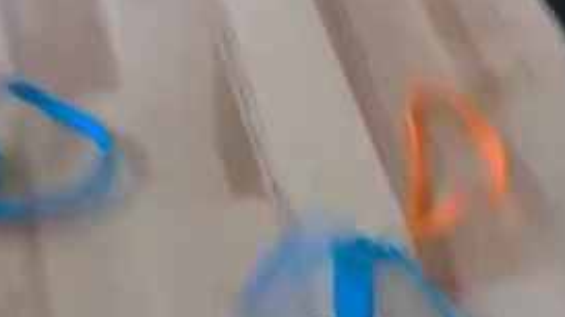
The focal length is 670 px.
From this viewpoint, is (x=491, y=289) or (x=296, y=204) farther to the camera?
(x=296, y=204)

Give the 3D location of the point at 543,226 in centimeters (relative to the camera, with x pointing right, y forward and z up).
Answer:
(9.1, 23.2, -2.4)

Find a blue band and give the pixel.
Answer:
(354, 286)

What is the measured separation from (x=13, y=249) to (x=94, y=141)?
0.166 feet

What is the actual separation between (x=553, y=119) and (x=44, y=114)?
196 millimetres

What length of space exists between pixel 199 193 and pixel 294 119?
0.048 metres

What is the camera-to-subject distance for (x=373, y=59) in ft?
0.910

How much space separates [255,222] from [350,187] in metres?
0.037

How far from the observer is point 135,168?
0.251m

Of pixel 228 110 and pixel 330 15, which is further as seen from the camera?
pixel 330 15

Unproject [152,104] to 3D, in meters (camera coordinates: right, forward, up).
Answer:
(-0.051, 0.268, 0.020)

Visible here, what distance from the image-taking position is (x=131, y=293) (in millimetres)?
222

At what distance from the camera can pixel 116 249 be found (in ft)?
0.760

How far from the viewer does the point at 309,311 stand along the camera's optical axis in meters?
0.217

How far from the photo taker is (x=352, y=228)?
0.234 metres

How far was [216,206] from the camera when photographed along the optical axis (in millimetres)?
240

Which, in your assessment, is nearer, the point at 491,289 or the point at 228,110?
the point at 491,289

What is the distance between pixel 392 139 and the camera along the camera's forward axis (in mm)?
255
